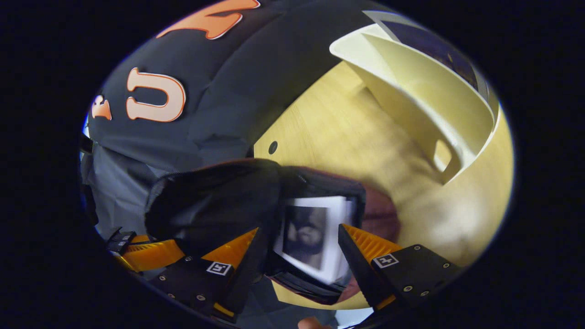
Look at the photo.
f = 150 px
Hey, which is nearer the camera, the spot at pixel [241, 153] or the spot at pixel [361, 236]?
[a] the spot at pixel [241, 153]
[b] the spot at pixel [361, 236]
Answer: b
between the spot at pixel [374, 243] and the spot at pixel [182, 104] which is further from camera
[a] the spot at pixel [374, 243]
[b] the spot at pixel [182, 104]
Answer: b
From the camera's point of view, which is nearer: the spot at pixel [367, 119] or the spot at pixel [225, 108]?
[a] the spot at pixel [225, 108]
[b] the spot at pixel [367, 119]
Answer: b
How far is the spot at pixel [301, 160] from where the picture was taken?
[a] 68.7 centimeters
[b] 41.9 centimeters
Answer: b
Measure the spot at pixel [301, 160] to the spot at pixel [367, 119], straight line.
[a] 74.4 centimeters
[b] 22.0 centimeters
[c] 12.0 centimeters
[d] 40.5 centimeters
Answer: b
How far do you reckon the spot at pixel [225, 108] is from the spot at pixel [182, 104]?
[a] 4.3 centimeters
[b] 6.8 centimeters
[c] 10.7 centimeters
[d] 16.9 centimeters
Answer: d
